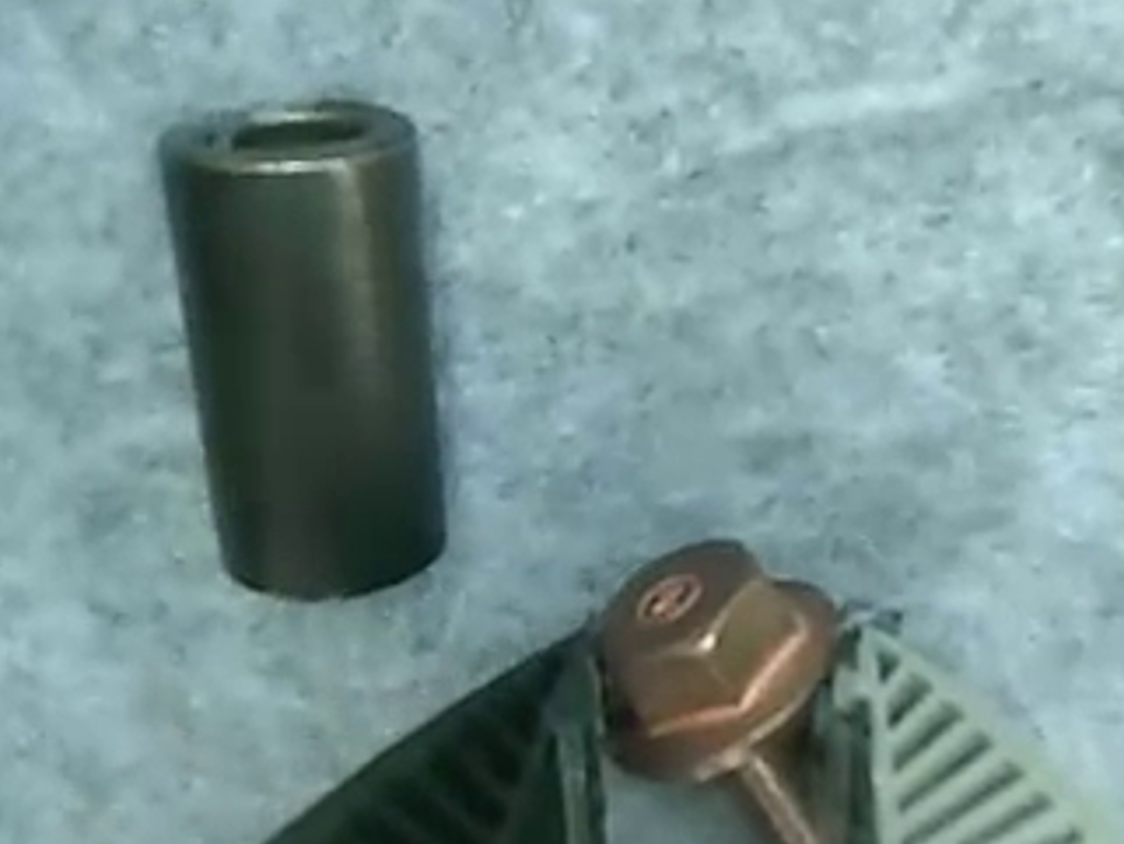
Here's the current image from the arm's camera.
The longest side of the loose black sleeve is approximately 3.6 centimetres.
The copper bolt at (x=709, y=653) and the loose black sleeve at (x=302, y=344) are 3.6 centimetres apart.
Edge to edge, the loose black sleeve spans 1.8 centimetres.
